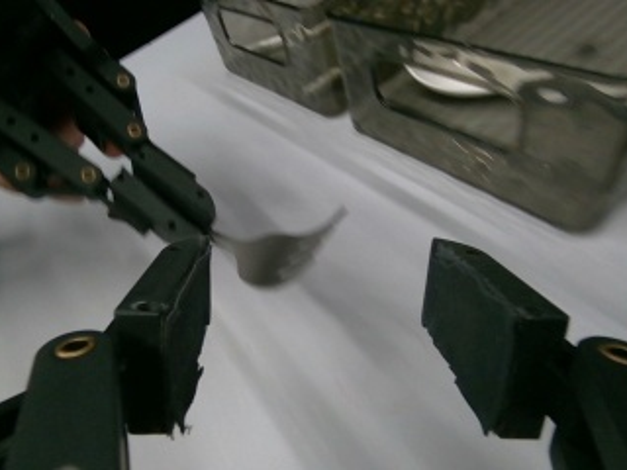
(1) Please tell me the depth of the point at [432, 433] as seen from the camera. [metres] Answer in a sentence.
Solution: The distance between the lens and the point at [432, 433] is 0.157 m.
(2) If I'm looking through this camera, how far away is the point at [596, 145]? [metres] Answer in a sentence.
Solution: The point at [596, 145] sits 0.161 m from the camera.
(3) In this picture, how far from the camera is the point at [343, 143]? [metres] Answer in a sentence.
Solution: The estimated depth of the point at [343, 143] from the camera is 0.273 m.
